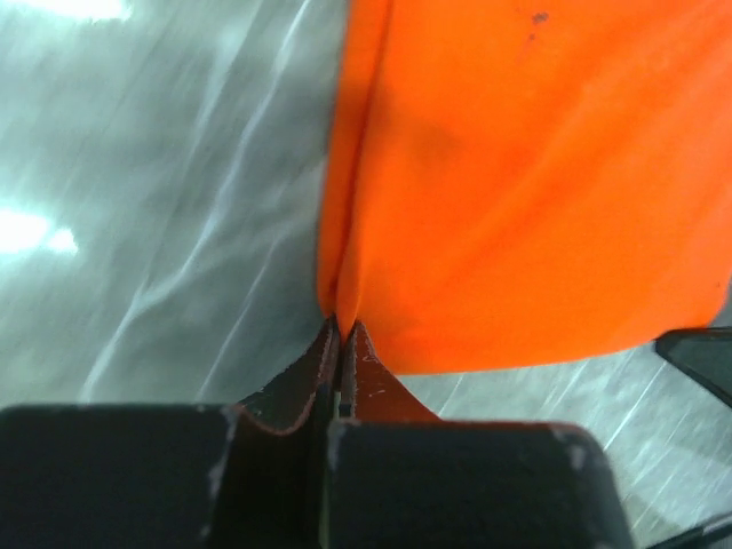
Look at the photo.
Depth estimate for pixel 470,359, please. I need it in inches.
About 7.2 inches from the camera.
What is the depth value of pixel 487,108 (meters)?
Depth: 0.143 meters.
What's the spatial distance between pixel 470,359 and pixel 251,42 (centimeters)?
About 13.8 centimeters, straight-line.
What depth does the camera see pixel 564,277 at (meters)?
Its depth is about 0.187 meters.
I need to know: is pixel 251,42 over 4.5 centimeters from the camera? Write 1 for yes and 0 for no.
1
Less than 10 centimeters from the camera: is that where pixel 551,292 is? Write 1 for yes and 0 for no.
0
